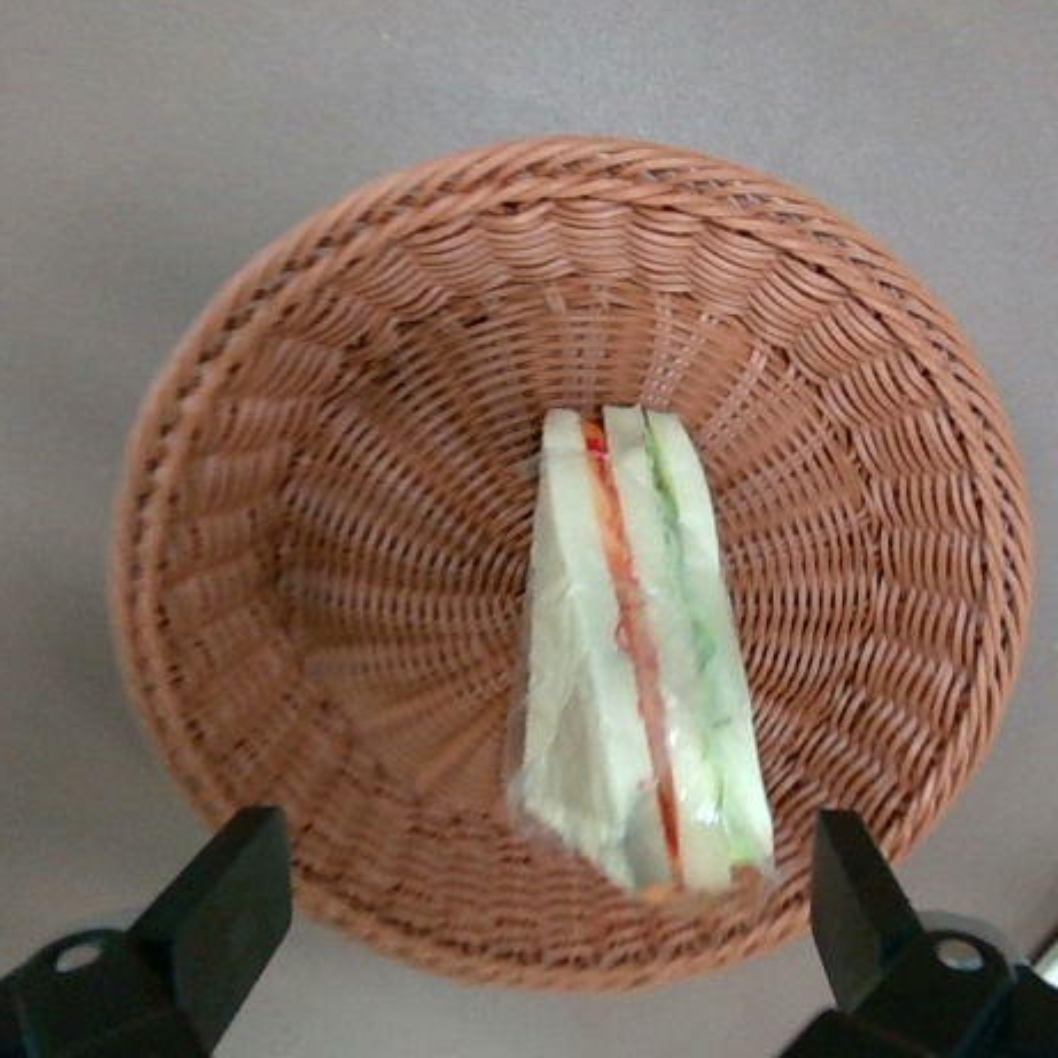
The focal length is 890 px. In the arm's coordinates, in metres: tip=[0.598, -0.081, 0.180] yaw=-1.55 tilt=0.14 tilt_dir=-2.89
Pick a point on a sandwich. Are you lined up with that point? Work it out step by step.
Sandwich: pixel (641, 655)
Where the gripper would land: (568, 625)
Gap right in the image ≈ 0.020 m
Gap up in the image ≈ -0.005 m
Image right, in the arm's axes = (cos(yaw), sin(yaw)) = (cos(-1.55), sin(-1.55)) = (0.021, -1.000)
Image up, in the arm's axes = (-sin(yaw), cos(yaw)) = (1.000, 0.021)
Move = gap right * image right + gap up * image up = 0.020 * (0.021, -1.000) + (-0.005) * (1.000, 0.021) = (-0.005, -0.020) m
Target = tip + move = (0.598, -0.081) + (-0.005, -0.020) = (0.593, -0.101) m
Length of the move = sqrt((-0.005)^2 + (-0.020)^2) = 0.021 m
Lined up (within 0.02 m)? 0.021 >= 0.02, so no
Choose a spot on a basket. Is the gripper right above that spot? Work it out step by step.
Basket: pixel (297, 503)
Where the gripper would land: (568, 625)
Gap right in the image ≈ -0.098 m
Gap up in the image ≈ 0.018 m
Image right, in the arm's axes = (cos(yaw), sin(yaw)) = (cos(-1.55), sin(-1.55)) = (0.021, -1.000)
Image up, in the arm's axes = (-sin(yaw), cos(yaw)) = (1.000, 0.021)
Move = gap right * image right + gap up * image up = -0.098 * (0.021, -1.000) + 0.018 * (1.000, 0.021) = (0.016, 0.098) m
Target = tip + move = (0.598, -0.081) + (0.016, 0.098) = (0.614, 0.017) m
Length of the move = sqrt(0.016^2 + 0.098^2) = 0.099 m
Lined up (within 0.02 m)? 0.099 >= 0.02, so no
